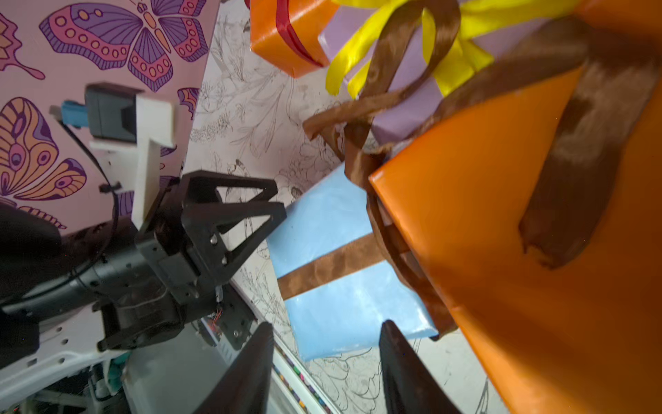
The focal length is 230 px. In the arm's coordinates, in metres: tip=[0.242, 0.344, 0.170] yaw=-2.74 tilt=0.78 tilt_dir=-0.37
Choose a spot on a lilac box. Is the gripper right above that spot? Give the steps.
Lilac box: at (398, 121)
Spot straight below the gripper: (395, 285)
Gap right in the picture ≈ 0.003 m
Gap up in the picture ≈ 0.110 m
Picture right, in the arm's axes = (cos(yaw), sin(yaw)) = (cos(-2.74), sin(-2.74)) = (-0.920, -0.391)
Picture up, in the arm's axes = (-sin(yaw), cos(yaw)) = (0.391, -0.920)
Move = gap right × picture right + gap up × picture up = 0.003 × (-0.920, -0.391) + 0.110 × (0.391, -0.920) = (0.040, -0.102) m
Goal = tip + move = (0.242, 0.344) + (0.040, -0.102) = (0.282, 0.242) m
Distance to move = √(0.040² + (-0.102)²) = 0.110 m
Lined up (within 0.02 m)? 0.110 ≥ 0.02, so no
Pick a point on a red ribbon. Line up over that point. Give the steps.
Red ribbon: at (283, 25)
Spot straight below the gripper: (395, 285)
Gap right in the picture ≈ -0.111 m
Gap up in the picture ≈ 0.224 m
Picture right, in the arm's axes = (cos(yaw), sin(yaw)) = (cos(-2.74), sin(-2.74)) = (-0.920, -0.391)
Picture up, in the arm's axes = (-sin(yaw), cos(yaw)) = (0.391, -0.920)
Move = gap right × picture right + gap up × picture up = -0.111 × (-0.920, -0.391) + 0.224 × (0.391, -0.920) = (0.190, -0.163) m
Goal = tip + move = (0.242, 0.344) + (0.190, -0.163) = (0.432, 0.181) m
Distance to move = √(0.190² + (-0.163)²) = 0.250 m
Already lined up (within 0.02 m)? 0.250 ≥ 0.02, so no
